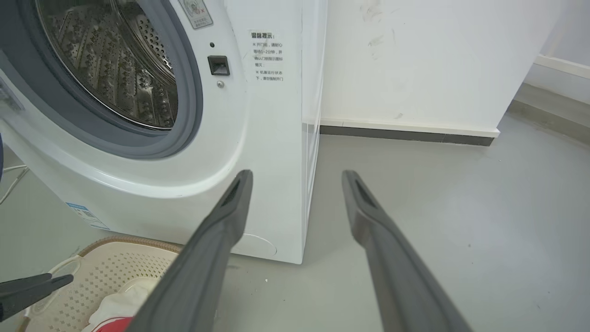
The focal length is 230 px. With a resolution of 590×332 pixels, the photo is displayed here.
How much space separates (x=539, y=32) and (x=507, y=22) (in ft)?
0.341

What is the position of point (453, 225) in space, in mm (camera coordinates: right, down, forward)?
(466, 181, 645)

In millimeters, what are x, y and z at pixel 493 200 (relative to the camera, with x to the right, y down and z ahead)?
(641, 118, 702)

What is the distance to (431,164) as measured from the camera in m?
0.837

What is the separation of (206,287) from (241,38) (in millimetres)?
230

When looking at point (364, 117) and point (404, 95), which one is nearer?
point (404, 95)

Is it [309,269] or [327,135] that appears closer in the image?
[309,269]

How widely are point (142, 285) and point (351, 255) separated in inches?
20.74

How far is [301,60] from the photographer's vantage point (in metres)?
0.232

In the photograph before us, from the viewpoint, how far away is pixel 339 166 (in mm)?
853

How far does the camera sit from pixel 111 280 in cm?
50.8

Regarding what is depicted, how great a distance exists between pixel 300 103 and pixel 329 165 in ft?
2.036

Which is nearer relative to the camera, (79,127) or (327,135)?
(79,127)

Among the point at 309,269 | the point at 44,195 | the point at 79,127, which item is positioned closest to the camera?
the point at 79,127

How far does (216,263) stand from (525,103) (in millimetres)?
1519

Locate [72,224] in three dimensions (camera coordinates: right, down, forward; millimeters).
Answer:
(-692, 192, 683)

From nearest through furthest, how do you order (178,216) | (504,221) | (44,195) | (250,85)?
(250,85) < (178,216) < (504,221) < (44,195)

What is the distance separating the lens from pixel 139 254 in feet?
1.630

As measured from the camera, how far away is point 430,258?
0.570m

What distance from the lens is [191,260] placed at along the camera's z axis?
6.5 cm

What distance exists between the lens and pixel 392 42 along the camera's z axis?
730mm

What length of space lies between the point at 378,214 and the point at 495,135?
3.538ft

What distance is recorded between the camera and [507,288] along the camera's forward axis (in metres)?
0.509
